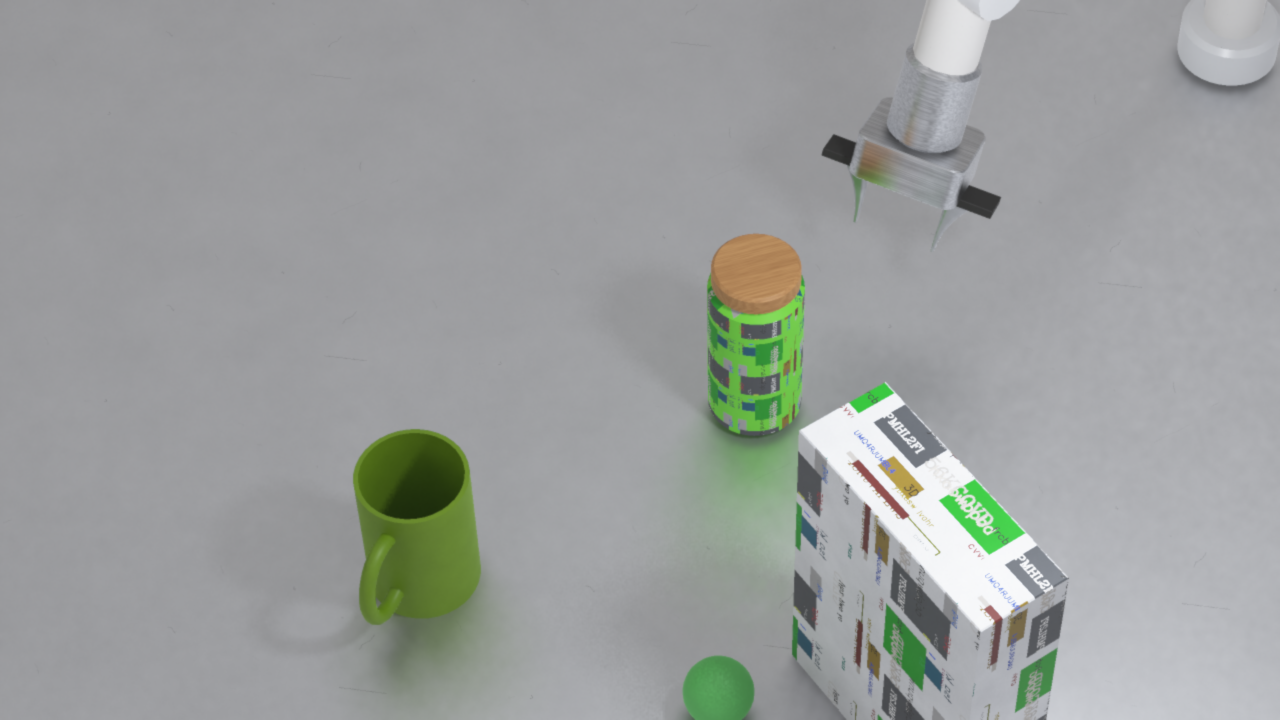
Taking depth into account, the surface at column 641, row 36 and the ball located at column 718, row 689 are 0.58 metres apart.
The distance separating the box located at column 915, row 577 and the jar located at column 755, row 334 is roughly 0.28 metres.
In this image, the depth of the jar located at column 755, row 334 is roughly 1.81 metres.
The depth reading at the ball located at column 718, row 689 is 1.73 metres.
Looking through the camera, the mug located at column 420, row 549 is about 1.76 metres away.
